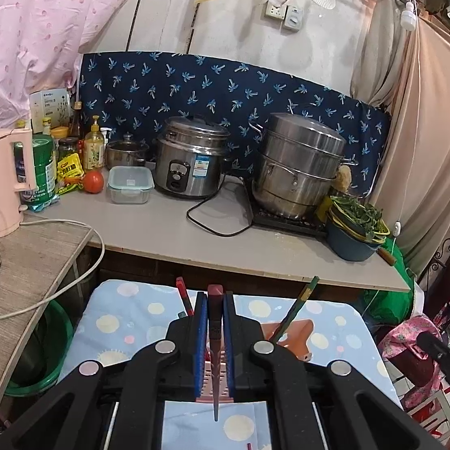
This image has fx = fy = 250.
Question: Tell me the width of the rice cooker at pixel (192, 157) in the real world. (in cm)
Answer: About 22.9 cm across.

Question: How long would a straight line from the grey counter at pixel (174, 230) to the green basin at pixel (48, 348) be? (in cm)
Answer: Somewhere around 51.0 cm.

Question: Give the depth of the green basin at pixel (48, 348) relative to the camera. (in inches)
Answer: 20.9 in.

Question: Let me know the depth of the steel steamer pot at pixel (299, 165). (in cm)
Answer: 70.1 cm.

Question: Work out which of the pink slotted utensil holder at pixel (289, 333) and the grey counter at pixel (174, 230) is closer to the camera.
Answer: I'd say the pink slotted utensil holder.

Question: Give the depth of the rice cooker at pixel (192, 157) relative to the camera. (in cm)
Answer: I'd say 76.9 cm.

